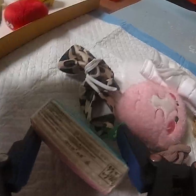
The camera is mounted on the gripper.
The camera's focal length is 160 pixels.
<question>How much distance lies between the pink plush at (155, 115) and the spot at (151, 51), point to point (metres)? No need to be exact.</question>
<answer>Roughly 0.16 metres.</answer>
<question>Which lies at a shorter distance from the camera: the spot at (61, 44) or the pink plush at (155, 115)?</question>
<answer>The pink plush at (155, 115), by the look of it.</answer>
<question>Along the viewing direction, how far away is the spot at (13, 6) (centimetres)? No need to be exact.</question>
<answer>18 centimetres, roughly.</answer>
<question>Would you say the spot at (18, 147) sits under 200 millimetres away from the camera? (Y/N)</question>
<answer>Y</answer>
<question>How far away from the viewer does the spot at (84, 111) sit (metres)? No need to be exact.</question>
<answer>0.15 metres, roughly.</answer>
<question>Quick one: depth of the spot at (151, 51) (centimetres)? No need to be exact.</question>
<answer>Roughly 24 centimetres.</answer>
